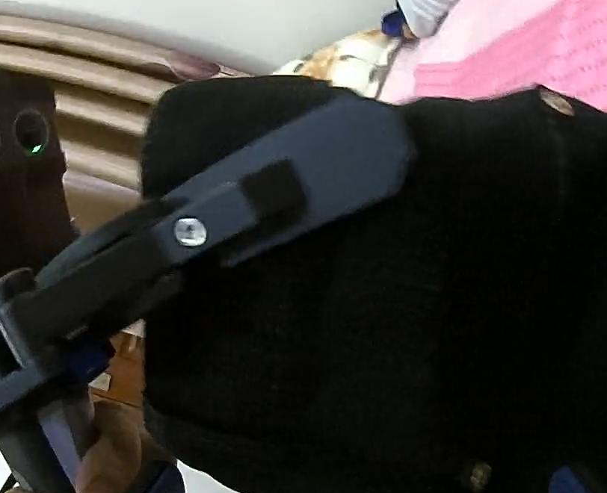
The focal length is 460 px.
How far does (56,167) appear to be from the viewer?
0.522 ft

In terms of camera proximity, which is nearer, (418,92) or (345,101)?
(345,101)

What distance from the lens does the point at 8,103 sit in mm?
139

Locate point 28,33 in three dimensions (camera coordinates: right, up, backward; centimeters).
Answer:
(-73.2, 59.5, -96.9)

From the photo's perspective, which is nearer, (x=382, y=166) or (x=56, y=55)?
(x=382, y=166)

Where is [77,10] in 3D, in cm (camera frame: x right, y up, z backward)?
(-58.9, 62.8, -97.4)

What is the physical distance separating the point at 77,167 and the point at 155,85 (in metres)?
0.265

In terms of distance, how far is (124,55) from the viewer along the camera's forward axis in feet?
3.378

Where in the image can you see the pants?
(518, 305)

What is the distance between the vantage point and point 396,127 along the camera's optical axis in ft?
0.230

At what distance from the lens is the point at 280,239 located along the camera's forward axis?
80mm

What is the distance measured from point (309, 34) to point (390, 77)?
1.232 ft

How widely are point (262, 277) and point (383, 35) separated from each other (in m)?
0.654

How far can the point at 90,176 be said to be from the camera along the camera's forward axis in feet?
3.374

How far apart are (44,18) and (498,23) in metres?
1.174

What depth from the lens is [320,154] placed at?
0.245ft

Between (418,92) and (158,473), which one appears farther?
(418,92)

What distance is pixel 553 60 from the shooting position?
10.51 inches
